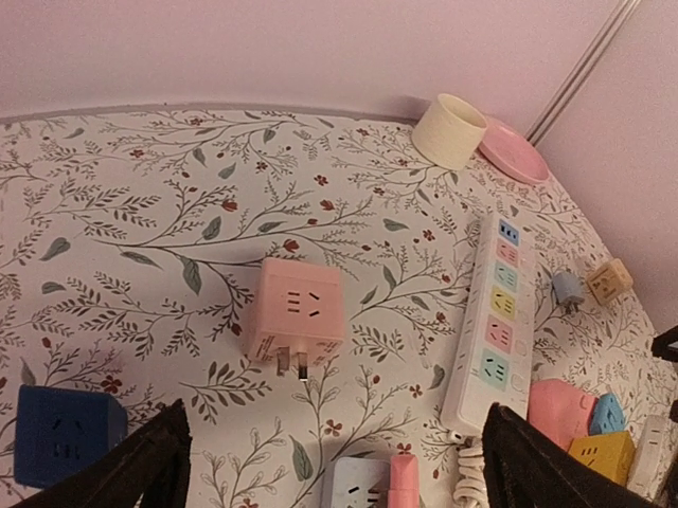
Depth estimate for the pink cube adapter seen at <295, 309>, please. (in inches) 9.2 in
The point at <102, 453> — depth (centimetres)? 13.9 cm
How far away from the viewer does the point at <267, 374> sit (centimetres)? 26.0 cm
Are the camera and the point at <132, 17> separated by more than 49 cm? no
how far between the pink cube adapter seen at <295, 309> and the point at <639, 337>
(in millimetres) 624 mm
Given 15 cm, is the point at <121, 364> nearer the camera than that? no
